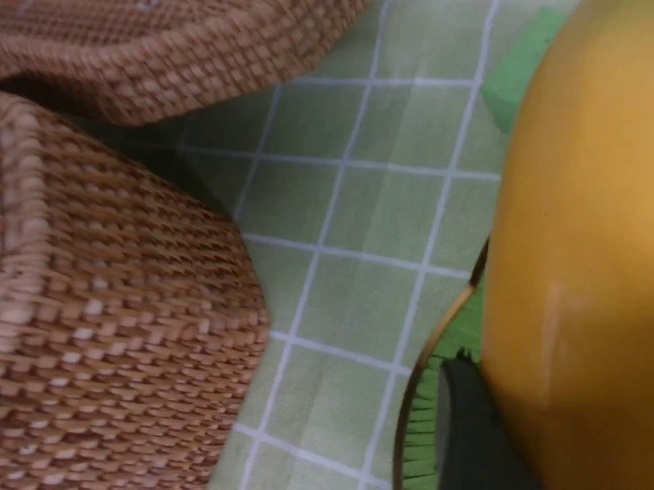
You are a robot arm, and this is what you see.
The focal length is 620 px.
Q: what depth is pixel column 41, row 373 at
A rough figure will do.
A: 17 cm
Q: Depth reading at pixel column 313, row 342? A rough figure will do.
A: 26 cm
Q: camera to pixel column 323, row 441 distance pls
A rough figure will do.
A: 24 cm
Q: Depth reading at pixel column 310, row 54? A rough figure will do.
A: 23 cm
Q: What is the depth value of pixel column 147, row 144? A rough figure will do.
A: 35 cm
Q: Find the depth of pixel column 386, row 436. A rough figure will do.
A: 23 cm
